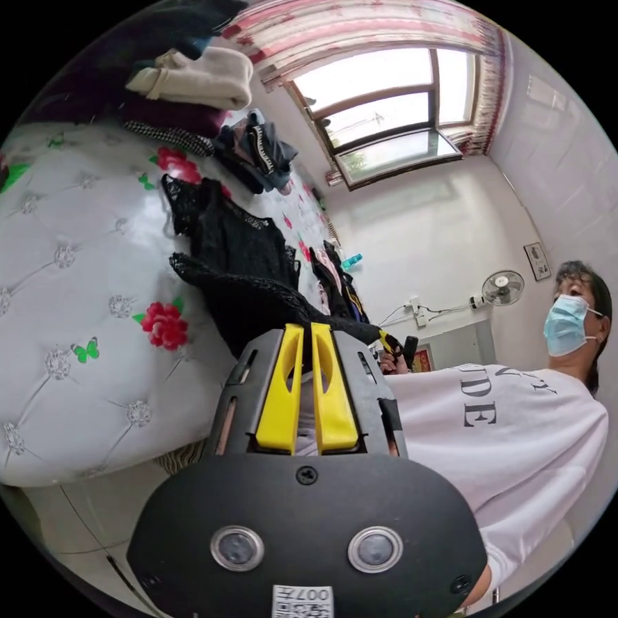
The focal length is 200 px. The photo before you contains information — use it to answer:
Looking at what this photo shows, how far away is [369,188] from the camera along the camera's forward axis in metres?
2.22

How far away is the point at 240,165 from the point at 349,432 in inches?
32.12

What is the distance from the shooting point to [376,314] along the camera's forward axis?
211.3cm

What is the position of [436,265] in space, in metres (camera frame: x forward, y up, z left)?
(1.887, 0.507, -1.413)

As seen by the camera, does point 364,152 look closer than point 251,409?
No

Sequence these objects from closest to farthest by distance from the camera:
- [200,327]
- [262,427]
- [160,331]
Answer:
[262,427], [160,331], [200,327]

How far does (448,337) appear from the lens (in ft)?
6.00

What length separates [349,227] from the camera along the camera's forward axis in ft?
7.59

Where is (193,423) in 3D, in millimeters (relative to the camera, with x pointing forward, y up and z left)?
(242, -175, 184)

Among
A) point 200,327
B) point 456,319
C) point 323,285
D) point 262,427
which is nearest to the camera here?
point 262,427

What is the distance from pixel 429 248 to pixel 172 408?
8.049 ft

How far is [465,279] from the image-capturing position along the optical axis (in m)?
1.75

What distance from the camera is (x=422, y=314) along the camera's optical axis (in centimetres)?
187.2

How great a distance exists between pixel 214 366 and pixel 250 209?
579 millimetres

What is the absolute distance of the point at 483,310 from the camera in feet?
5.42

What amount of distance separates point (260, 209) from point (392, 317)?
177.2 centimetres

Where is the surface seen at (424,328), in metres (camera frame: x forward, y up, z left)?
(1.889, -0.188, -1.249)

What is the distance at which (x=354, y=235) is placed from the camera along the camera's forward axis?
7.496 ft

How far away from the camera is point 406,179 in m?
2.03

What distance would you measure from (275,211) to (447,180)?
96.21 inches

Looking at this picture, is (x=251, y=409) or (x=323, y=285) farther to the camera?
(x=323, y=285)

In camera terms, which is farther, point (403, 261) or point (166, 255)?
point (403, 261)

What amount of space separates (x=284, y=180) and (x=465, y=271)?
84.09 inches
